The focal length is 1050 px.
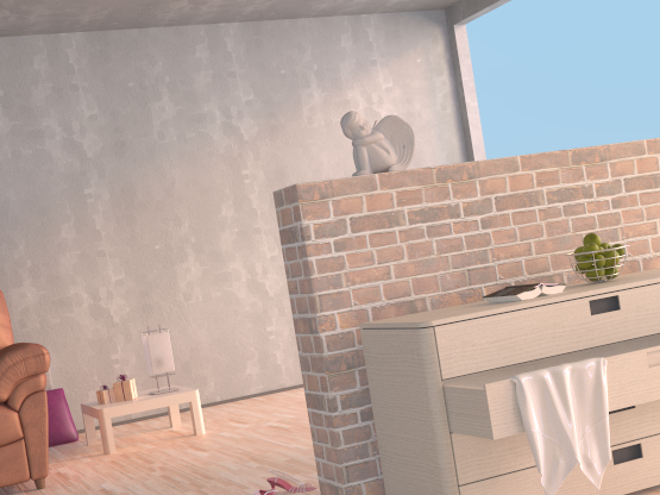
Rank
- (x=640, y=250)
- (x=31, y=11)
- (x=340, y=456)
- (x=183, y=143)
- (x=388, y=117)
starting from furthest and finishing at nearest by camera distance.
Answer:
(x=183, y=143)
(x=31, y=11)
(x=640, y=250)
(x=388, y=117)
(x=340, y=456)

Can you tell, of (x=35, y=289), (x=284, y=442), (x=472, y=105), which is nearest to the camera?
(x=284, y=442)

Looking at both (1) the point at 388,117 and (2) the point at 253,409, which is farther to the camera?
(2) the point at 253,409

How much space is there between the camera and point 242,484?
4085 mm

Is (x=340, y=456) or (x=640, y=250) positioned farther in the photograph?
(x=640, y=250)

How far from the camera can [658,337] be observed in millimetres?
3284

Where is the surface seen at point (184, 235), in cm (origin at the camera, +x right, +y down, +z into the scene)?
(-94, -8, 680)

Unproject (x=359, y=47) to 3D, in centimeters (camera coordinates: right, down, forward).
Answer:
(21, -139, 741)

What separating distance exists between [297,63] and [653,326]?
452cm

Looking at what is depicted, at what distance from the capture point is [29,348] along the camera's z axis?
184 inches

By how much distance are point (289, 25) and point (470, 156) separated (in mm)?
1604

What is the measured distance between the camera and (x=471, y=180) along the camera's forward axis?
3426mm

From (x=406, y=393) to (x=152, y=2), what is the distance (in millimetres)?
3978

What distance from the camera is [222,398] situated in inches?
269

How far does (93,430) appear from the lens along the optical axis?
5.85m

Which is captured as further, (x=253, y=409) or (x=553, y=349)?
(x=253, y=409)

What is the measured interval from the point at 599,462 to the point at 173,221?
4443mm

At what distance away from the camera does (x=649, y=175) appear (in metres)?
3.72

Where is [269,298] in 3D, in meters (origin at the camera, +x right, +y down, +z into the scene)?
(-0.40, 0.34, 7.00)

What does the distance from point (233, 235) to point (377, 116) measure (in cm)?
137

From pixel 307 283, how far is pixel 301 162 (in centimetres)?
403

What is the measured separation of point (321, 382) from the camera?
10.5 feet

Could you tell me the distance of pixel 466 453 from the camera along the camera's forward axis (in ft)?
9.27
